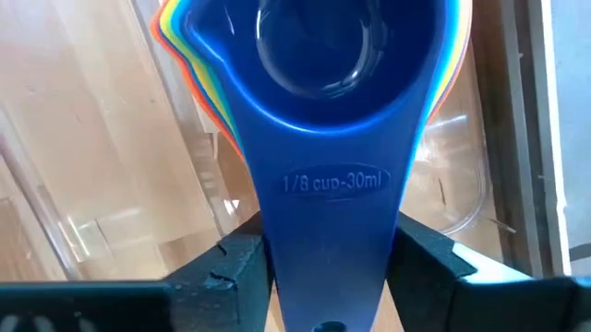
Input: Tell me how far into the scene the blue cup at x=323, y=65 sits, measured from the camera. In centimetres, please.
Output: 8 cm.
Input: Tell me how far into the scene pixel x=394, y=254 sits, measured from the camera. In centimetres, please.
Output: 9 cm.
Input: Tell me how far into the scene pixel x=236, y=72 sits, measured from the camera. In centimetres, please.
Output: 7 cm.
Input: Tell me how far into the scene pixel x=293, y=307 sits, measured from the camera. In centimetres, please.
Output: 9 cm.
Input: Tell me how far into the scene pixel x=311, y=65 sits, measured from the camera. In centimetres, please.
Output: 8 cm.
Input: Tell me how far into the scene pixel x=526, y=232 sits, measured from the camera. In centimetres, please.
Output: 17 cm.
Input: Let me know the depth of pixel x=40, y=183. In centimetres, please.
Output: 14 cm.
